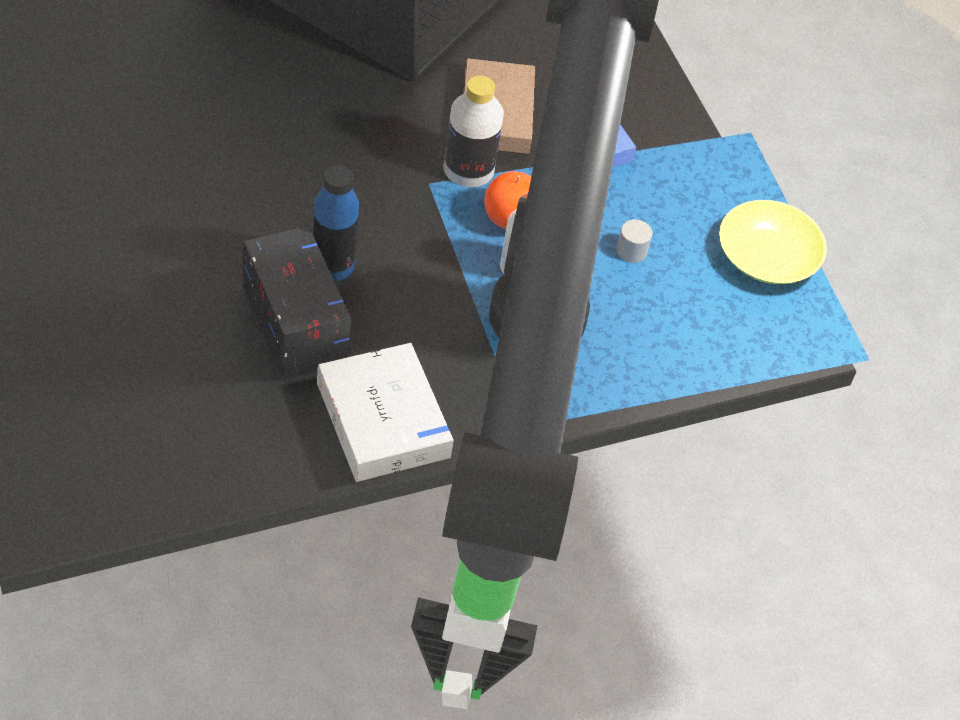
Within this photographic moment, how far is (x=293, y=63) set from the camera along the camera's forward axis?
2232 mm

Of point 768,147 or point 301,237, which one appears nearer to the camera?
point 301,237

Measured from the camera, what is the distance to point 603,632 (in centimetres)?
264.0

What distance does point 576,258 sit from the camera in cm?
145.2

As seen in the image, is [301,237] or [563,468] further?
[301,237]

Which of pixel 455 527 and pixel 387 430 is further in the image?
pixel 387 430

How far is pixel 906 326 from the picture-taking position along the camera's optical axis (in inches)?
119.45

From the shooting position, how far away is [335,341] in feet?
6.362

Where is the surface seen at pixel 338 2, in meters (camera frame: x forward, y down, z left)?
(2.203, -0.415, 0.164)

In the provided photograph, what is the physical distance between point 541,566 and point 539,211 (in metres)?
1.295

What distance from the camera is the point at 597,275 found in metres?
2.085

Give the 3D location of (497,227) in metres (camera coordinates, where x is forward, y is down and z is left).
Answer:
(2.112, -0.147, -0.019)

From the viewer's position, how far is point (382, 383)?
192.5cm

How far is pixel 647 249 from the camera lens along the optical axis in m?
2.095

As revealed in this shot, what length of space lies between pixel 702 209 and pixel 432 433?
0.470 m

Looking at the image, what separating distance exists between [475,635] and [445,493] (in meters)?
1.234

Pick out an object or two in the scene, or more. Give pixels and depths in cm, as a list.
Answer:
- bottle (337,221): 196.4 cm
- block (456,689): 162.3 cm

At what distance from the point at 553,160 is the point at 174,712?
1279mm
